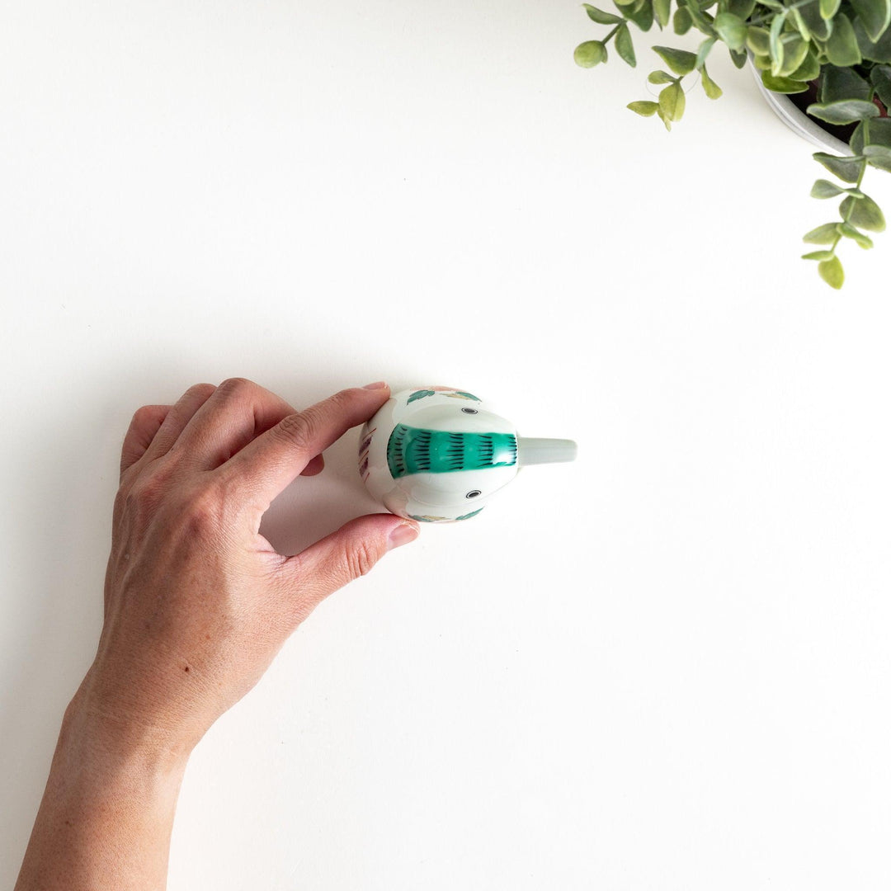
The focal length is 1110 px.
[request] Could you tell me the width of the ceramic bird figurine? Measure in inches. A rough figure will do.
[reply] 2 inches
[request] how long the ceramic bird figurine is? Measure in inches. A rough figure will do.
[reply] 3 inches
